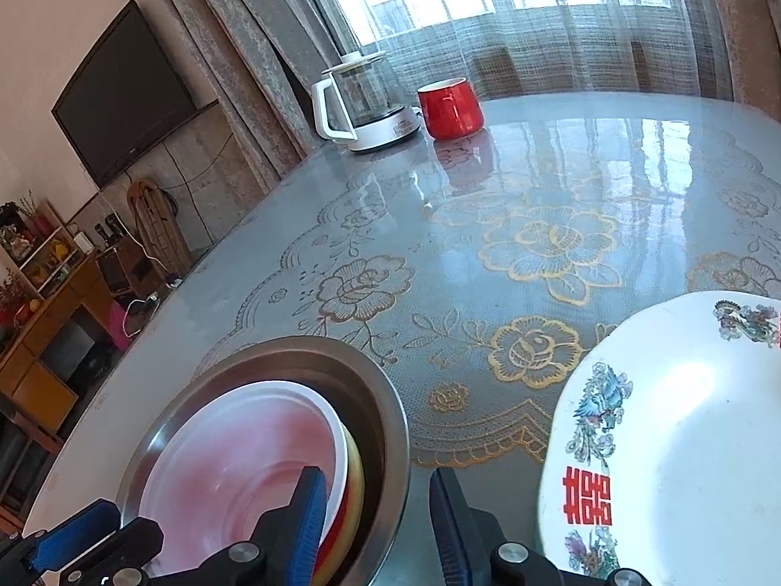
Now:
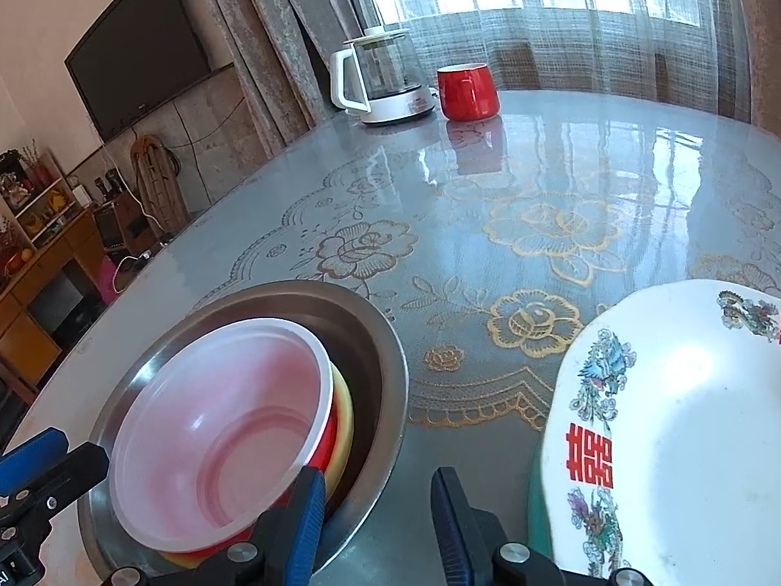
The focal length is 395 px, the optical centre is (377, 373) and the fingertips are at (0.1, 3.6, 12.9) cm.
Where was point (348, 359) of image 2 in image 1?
[352, 412]
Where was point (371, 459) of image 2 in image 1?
[381, 510]
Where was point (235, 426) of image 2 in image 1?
[253, 483]
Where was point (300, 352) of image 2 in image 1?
[307, 410]
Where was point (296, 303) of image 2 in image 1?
[298, 359]
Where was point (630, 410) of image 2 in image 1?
[628, 442]
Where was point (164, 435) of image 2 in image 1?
[187, 497]
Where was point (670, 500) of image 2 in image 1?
[674, 526]
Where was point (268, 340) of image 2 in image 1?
[275, 401]
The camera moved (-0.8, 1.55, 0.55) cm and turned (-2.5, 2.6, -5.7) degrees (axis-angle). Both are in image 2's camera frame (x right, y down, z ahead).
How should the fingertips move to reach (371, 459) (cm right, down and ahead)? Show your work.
In image 1: (381, 510)
Lens distortion: too large to triangulate
Depth ≈ 12.8 cm
Right of the camera = (x − centre x) × depth / focal length = (371 − 377) × 12.8 / 395 = -0.2 cm
Down from the camera = (y − centre y) × depth / focal length = (459 − 373) × 12.8 / 395 = 2.8 cm
Offset = (right, down, depth) − fingertips = (-0.2, 2.8, 12.8) − (0.1, 3.6, 12.9) = (-0.3, -0.8, -0.1) cm
Would closing now pinch that exact spot? yes
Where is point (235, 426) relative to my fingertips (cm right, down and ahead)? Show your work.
In image 1: (253, 483)
Lens distortion: too large to triangulate
Depth ≈ 19.9 cm
Right of the camera ≈ -7.5 cm
Down from the camera ≈ 2.8 cm
Offset = (right, down, depth) − fingertips = (-7.5, 2.8, 19.9) − (0.1, 3.6, 12.9) = (-7.6, -0.8, 7.0) cm
Would closing now pinch that exact spot? no
